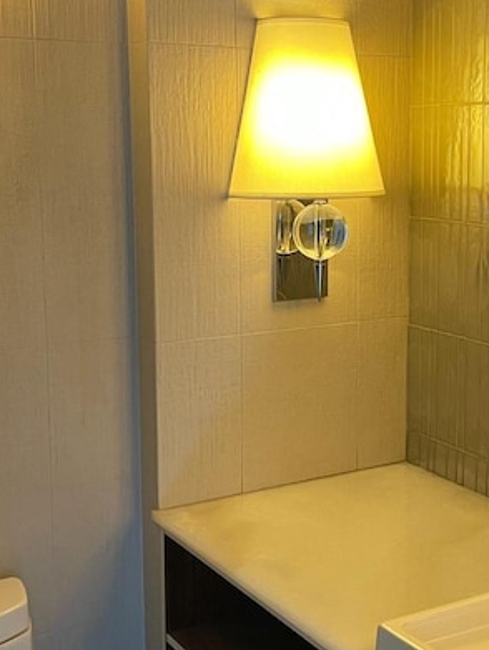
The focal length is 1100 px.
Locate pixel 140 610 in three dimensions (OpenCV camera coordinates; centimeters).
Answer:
(-20, 55, 218)

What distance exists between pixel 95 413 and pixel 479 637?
89 cm

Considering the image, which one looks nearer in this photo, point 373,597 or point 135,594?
point 373,597

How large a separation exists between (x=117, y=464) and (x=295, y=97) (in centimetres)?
76

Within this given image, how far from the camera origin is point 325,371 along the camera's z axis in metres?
2.20

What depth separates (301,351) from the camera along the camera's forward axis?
217cm

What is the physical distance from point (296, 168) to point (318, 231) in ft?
0.56

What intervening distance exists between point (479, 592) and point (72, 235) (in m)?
0.94

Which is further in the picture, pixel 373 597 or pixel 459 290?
pixel 459 290

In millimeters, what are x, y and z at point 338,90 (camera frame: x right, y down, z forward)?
(166, -415, 1925)

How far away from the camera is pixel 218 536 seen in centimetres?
194

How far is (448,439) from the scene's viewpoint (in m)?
2.19

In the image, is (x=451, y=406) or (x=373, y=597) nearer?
(x=373, y=597)

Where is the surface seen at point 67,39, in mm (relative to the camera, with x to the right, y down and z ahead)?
(-309, -503, 1952)

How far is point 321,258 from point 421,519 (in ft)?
1.69

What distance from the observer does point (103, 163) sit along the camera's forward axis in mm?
2013

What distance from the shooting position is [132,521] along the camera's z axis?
7.05 feet

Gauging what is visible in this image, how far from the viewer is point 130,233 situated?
6.74ft

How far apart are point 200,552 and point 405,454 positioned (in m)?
0.61

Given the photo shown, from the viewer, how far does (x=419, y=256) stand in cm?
222

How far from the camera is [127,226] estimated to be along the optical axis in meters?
2.05
